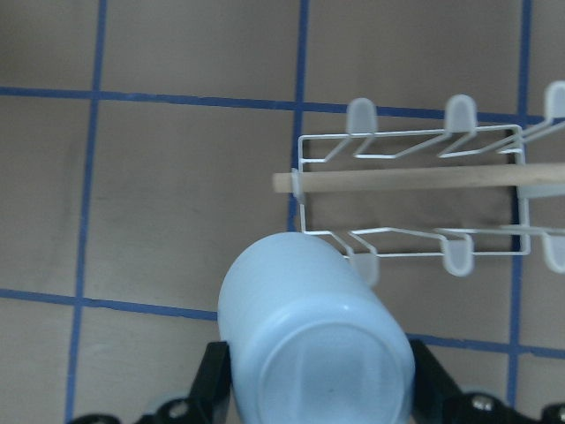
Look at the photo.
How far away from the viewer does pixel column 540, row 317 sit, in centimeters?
42.4 cm
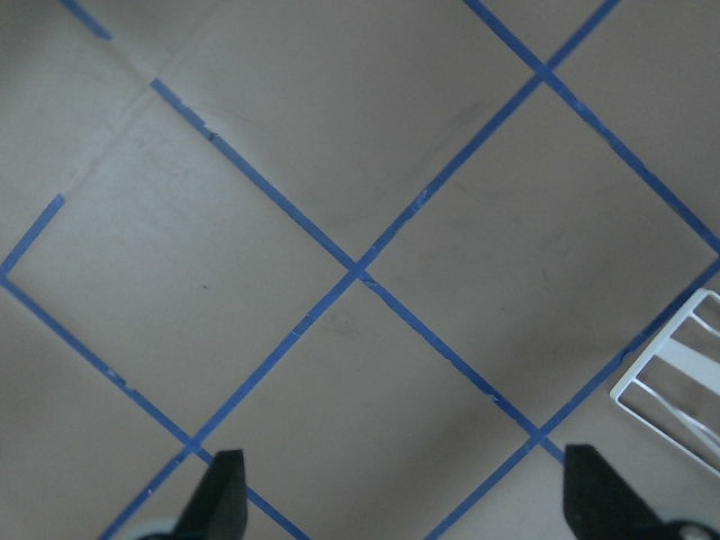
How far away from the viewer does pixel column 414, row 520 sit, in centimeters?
52.2 cm
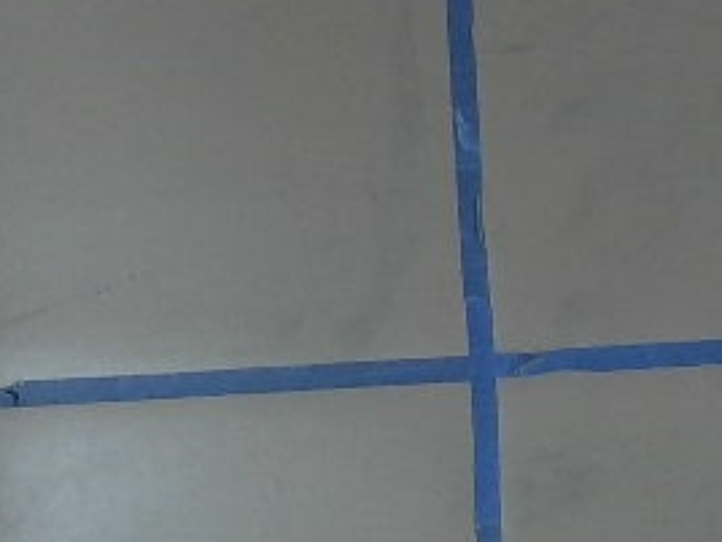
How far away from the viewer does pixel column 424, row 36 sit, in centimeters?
47.6 cm
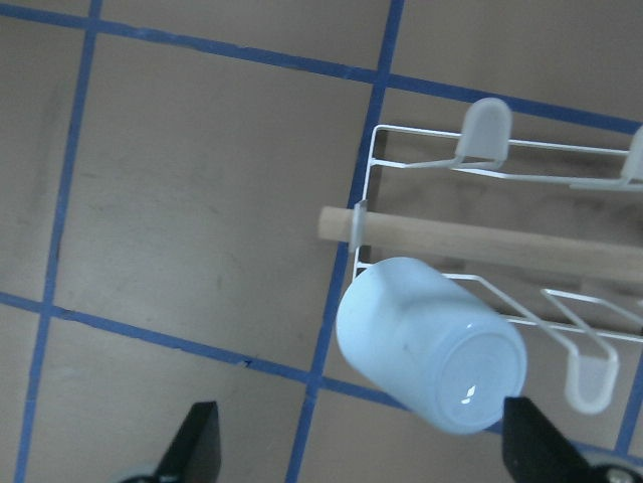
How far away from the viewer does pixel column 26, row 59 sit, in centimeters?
38.7 cm
